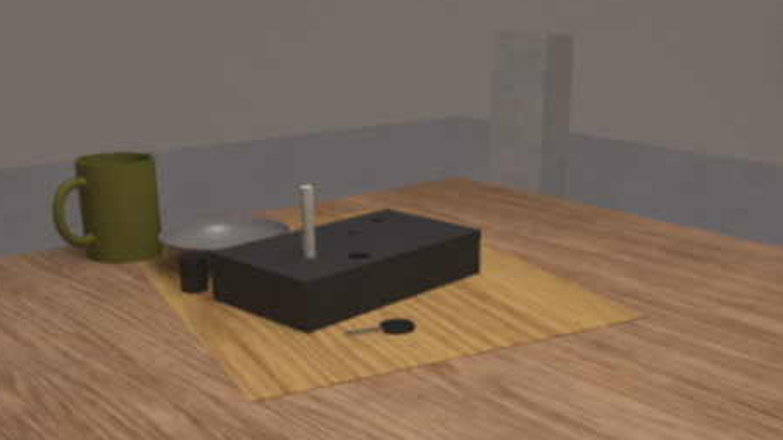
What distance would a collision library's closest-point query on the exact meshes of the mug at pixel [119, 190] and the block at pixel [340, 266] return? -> 15 cm
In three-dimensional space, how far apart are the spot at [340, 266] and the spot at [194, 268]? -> 15 cm
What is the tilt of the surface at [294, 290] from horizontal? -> 90°
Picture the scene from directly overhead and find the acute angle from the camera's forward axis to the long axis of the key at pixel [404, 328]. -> 69°
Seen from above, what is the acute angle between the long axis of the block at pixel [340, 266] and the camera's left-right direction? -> 46°
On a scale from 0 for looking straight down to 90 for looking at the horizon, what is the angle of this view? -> 76°
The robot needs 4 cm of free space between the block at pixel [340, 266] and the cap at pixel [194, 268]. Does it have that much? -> No
